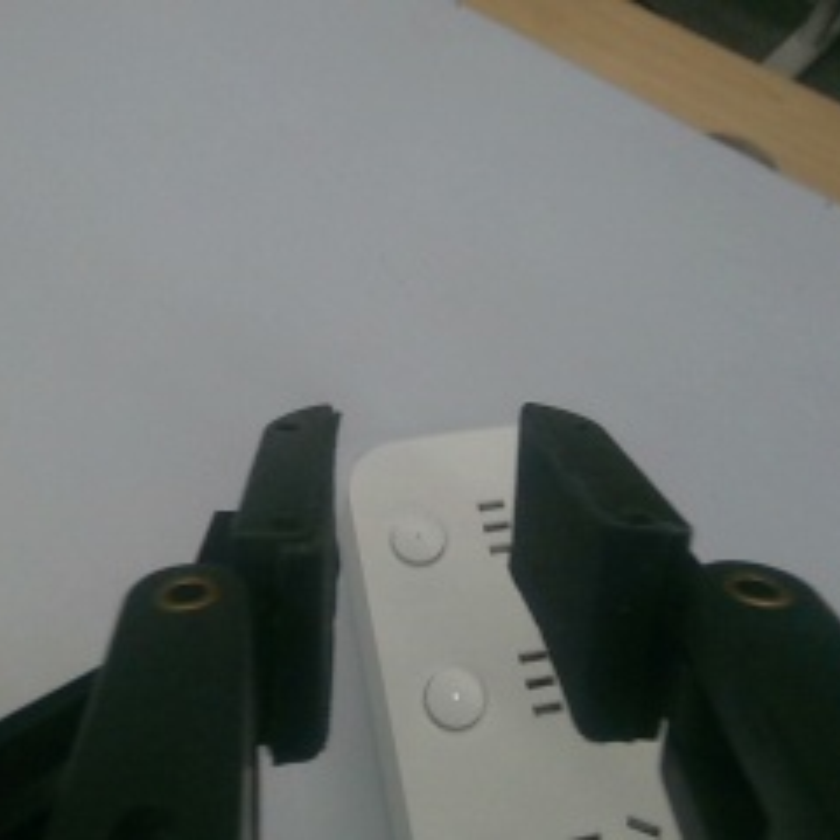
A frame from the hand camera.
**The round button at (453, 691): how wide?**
1.4cm

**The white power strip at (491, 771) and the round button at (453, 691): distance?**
1.9cm

